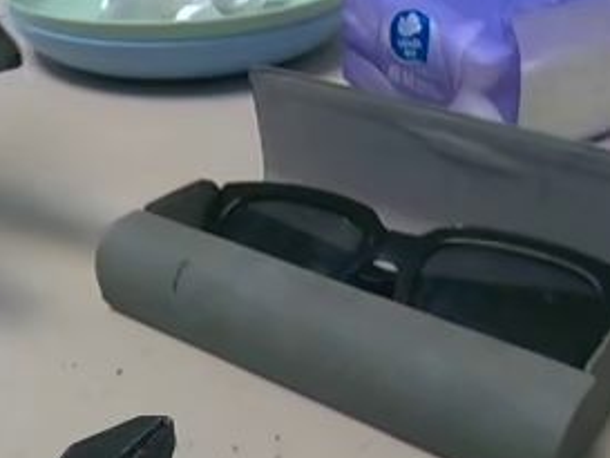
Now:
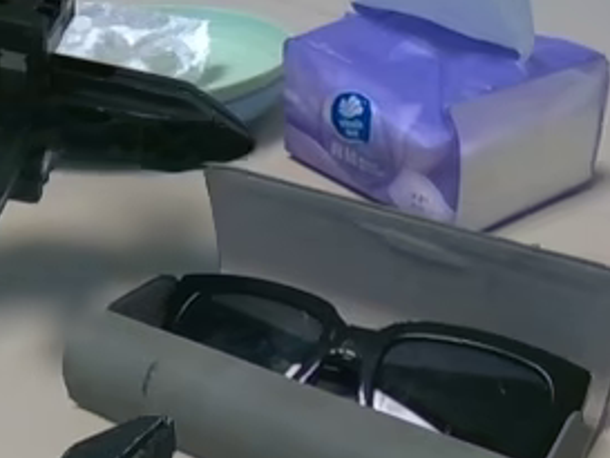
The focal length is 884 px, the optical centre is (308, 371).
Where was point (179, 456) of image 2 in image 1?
[208, 359]
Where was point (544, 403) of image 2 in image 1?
[591, 308]
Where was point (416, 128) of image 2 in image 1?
[476, 44]
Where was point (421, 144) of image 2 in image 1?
[480, 60]
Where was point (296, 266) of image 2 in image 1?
[341, 178]
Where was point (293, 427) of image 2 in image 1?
[323, 325]
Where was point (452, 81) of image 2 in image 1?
out of view
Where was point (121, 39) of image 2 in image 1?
out of view
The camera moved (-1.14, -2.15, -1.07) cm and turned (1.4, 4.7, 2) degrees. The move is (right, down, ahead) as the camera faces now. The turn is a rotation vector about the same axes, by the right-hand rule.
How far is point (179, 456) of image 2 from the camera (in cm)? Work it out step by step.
Match in image 1: (208, 359)
Lens distortion: small
With the camera's turn undone = (208, 359) rotated by (-1.4, -4.7, -2) degrees = (134, 385)
Disparity in y = 385 - 456 = -71 px
Pixels from centre = 385 - 371 = 14 px
Depth = (focal length · move down - pixels from centre · move ahead) / disparity = (884 · (-2.15) - 14 · (-1.07)) / (-71) = (-1900.6 - (-14.98)) / (-71) = -1885.62 / (-71) = 26.6 cm
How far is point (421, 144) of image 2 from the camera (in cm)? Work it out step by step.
Match in image 1: (480, 60)
Lens distortion: small
With the camera's turn undone = (480, 60) rotated by (-1.4, -4.7, -2) degrees = (394, 83)
Disparity in y = 83 - 144 = -61 px
Pixels from centre = 83 - 371 = -288 px
Depth = (focal length · move down - pixels from centre · move ahead) / disparity = (884 · (-2.15) - (-288) · (-1.07)) / (-61) = (-1900.6 - 308.16) / (-61) = -2208.76 / (-61) = 36.2 cm
